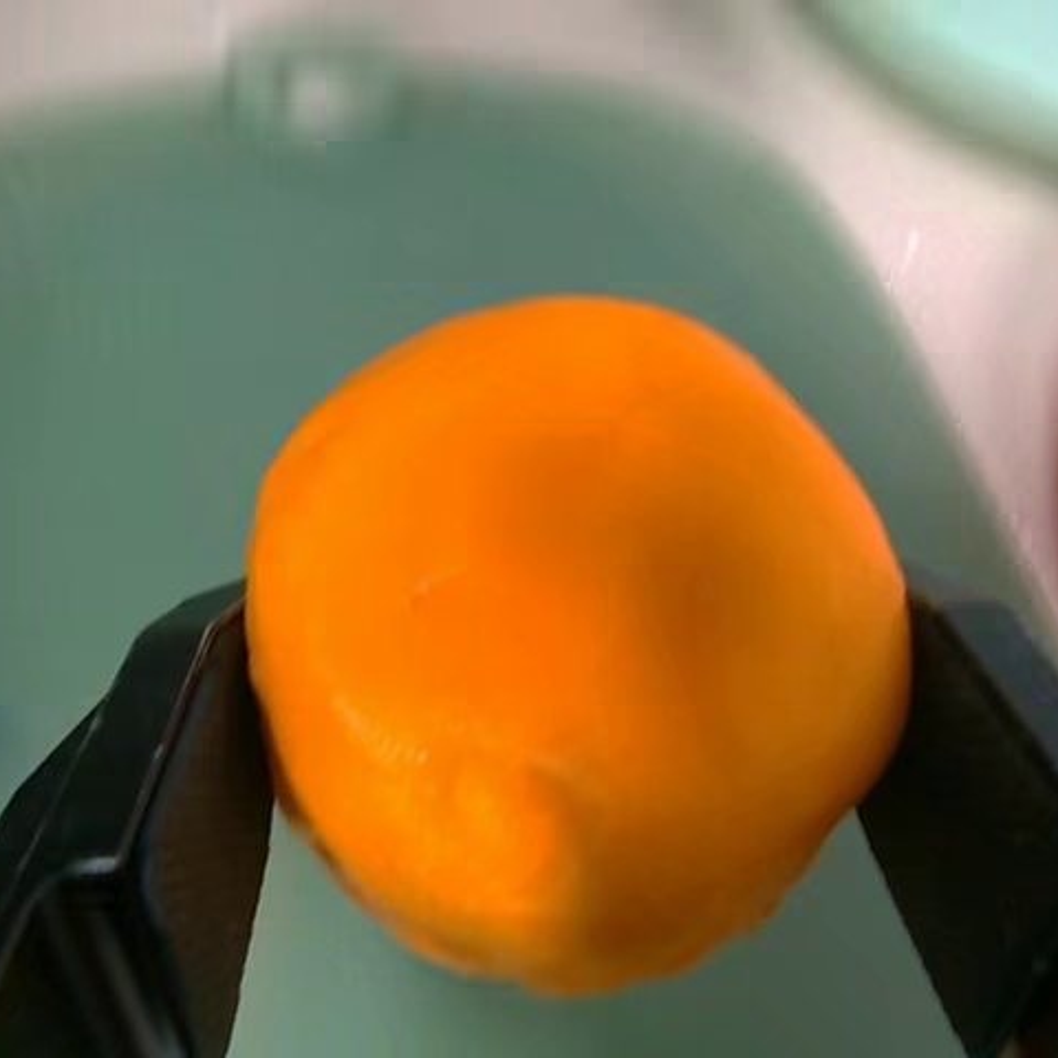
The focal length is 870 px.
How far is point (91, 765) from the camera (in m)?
0.063
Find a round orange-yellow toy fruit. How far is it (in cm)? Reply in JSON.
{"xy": [576, 640], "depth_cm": 6.6}
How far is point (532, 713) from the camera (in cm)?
6.4
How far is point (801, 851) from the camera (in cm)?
6.8
